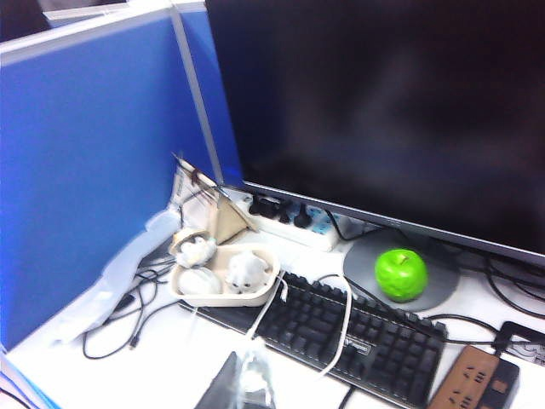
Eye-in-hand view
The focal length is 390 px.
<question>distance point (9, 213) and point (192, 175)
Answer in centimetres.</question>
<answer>33.4cm</answer>
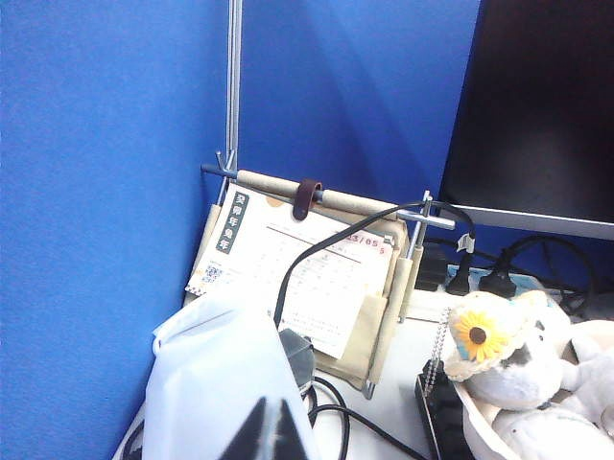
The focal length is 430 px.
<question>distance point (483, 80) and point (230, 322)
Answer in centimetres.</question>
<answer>29.1cm</answer>
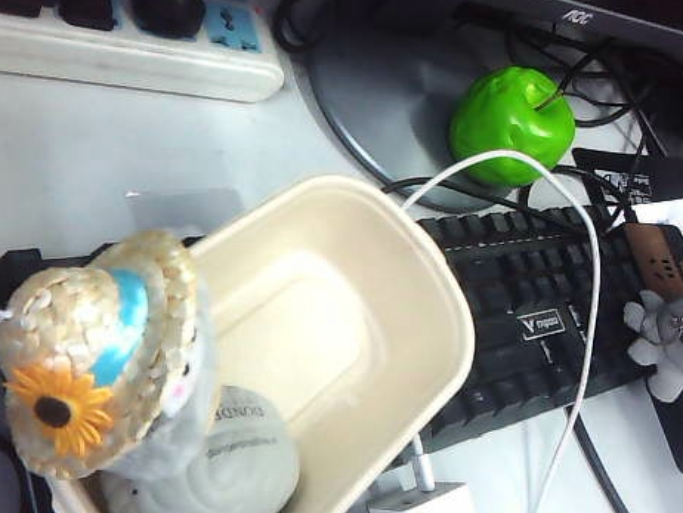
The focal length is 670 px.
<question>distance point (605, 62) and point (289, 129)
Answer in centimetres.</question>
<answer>42.2cm</answer>
